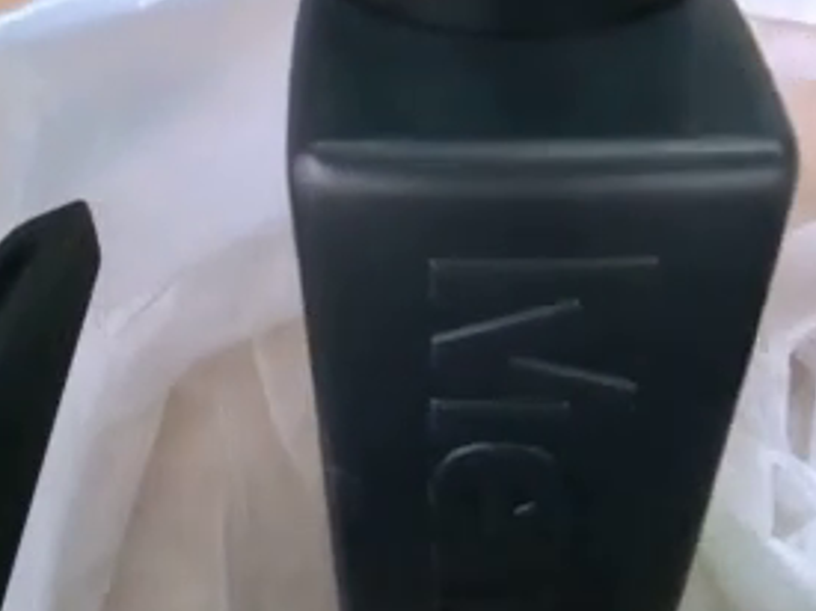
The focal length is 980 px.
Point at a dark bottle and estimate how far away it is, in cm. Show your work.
Pixel: (541, 140)
Opposite edges: (298, 246), (775, 246)
Apparent size = 775 − 298 = 477 px
True size ≈ 3.4 cm
Depth = focal length × true size / apparent size = 980 × 3.4 / 477 = 7.0 cm
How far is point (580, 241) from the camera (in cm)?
6.9
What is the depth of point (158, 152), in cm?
12.8
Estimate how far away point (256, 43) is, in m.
0.125
